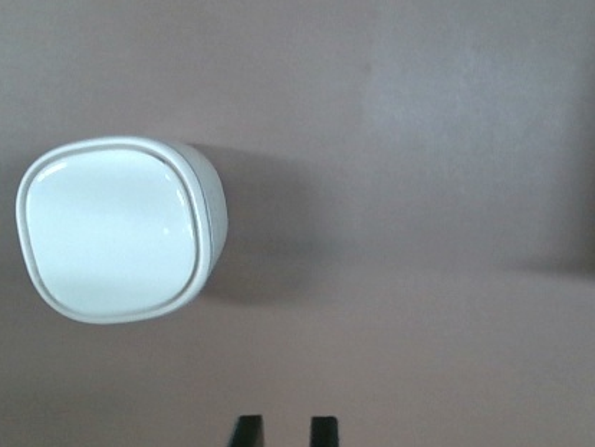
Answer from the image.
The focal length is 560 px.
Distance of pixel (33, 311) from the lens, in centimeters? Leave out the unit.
54.3
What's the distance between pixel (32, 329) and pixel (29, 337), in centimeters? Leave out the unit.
0.8
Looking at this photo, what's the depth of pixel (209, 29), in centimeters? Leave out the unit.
49.2
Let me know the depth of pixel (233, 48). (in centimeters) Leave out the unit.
49.4
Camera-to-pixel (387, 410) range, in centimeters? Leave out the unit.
55.1
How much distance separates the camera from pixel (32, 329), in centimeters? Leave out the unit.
54.6
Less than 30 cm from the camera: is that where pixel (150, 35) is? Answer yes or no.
no
